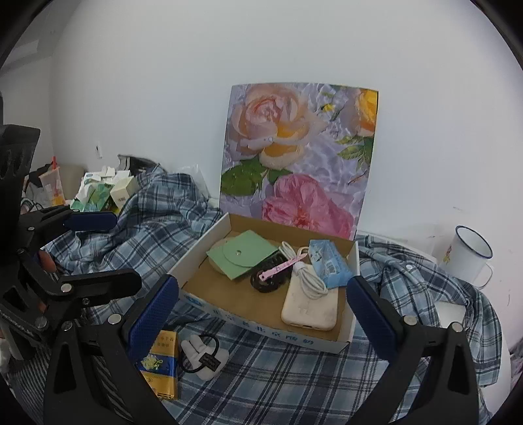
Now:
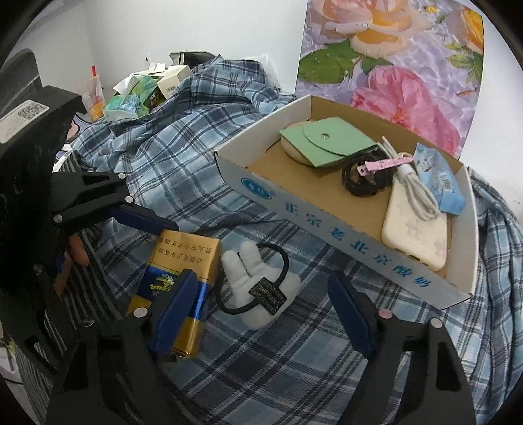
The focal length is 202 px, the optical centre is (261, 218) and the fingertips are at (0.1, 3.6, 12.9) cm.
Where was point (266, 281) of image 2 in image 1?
[207, 354]
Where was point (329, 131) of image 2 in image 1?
[241, 247]
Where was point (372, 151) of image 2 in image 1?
[273, 256]
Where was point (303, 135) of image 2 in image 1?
[222, 254]
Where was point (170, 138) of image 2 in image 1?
[127, 253]
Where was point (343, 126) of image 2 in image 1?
[253, 239]
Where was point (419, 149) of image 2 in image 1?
[311, 244]
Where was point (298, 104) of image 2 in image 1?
[220, 224]
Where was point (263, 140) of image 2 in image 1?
[196, 260]
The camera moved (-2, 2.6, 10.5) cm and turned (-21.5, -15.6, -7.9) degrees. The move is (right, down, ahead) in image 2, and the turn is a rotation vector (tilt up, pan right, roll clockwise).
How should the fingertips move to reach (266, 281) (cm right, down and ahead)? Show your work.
Same point in image 1: (207, 354)
Lens distortion: too large to triangulate
Depth by eye ≈ 11.3 cm
Right of the camera = (x - centre x) * depth / focal length = (266 - 261) * 11.3 / 202 = 0.3 cm
Down from the camera = (y - centre y) * depth / focal length = (281 - 218) * 11.3 / 202 = 3.5 cm
Offset = (right, down, depth) - fingertips = (0.3, 3.5, 11.3) - (0.1, 3.6, 12.9) = (0.2, -0.1, -1.6) cm
Is that point where the fingertips would close? yes
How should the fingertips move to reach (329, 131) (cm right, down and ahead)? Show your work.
Same point in image 1: (241, 247)
Lens distortion: too large to triangulate
Depth by eye ≈ 20.3 cm
Right of the camera ≈ 7.7 cm
Down from the camera ≈ -9.9 cm
Offset = (right, down, depth) - fingertips = (7.7, -9.9, 20.3) - (0.1, 3.6, 12.9) = (7.6, -13.5, 7.4) cm
Is that point where the fingertips would close? no
